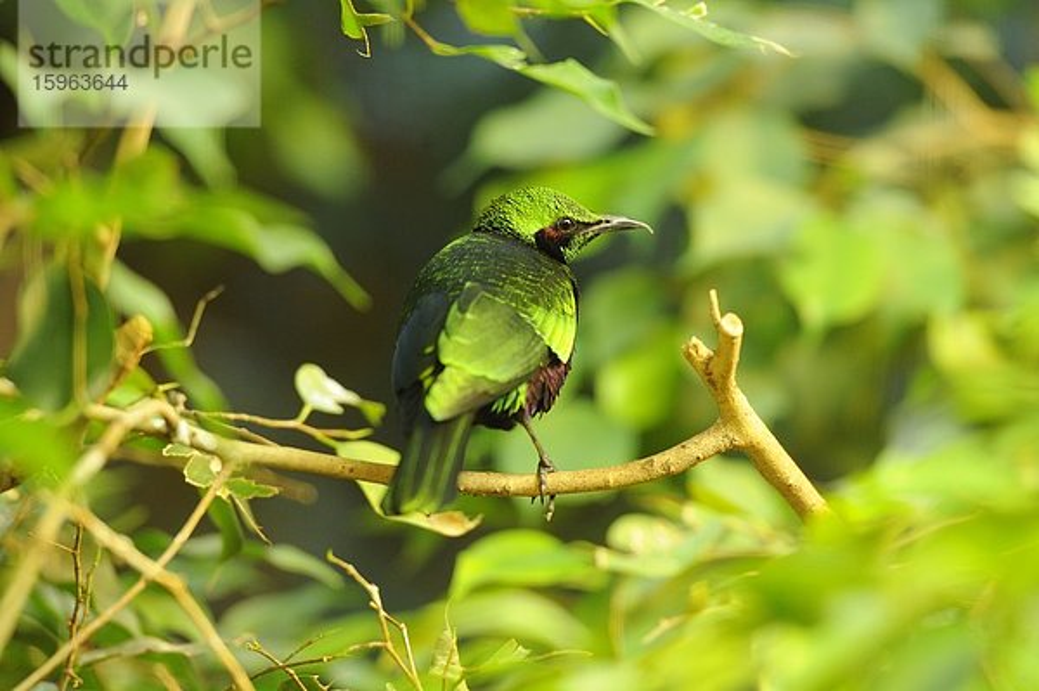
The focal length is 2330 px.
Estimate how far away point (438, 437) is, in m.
0.991
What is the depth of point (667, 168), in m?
1.714
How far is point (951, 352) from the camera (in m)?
1.735
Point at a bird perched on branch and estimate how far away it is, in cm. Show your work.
Pixel: (487, 336)
Opposite edges: (400, 513), (556, 194)
Size in pixels = sqrt((556 - 400)^2 + (513 - 194)^2) = 355 px
True size: about 15.8 cm
Depth = focal length * true size / size in pixels = 2330 * 15.8 / 355 = 103.7 cm
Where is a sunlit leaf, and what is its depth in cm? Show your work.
Pixel: (522, 563)
Opposite edges: (456, 565), (591, 560)
Size in pixels = sqrt((591 - 456)^2 + (565 - 560)^2) = 135 px
True size: about 7.8 cm
Depth = focal length * true size / size in pixels = 2330 * 7.8 / 135 = 134.6 cm
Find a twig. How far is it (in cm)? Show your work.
Pixel: (591, 478)
Opposite edges: (92, 416), (773, 437)
Size in pixels = sqrt((773 - 92)^2 + (437 - 416)^2) = 681 px
True size: about 29.8 cm
Depth = focal length * true size / size in pixels = 2330 * 29.8 / 681 = 102.0 cm
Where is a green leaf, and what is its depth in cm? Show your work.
Pixel: (558, 78)
Opposite edges: (430, 40), (651, 127)
Size in pixels = sqrt((651 - 430)^2 + (127 - 40)^2) = 238 px
True size: about 11.0 cm
Depth = focal length * true size / size in pixels = 2330 * 11.0 / 238 = 107.7 cm
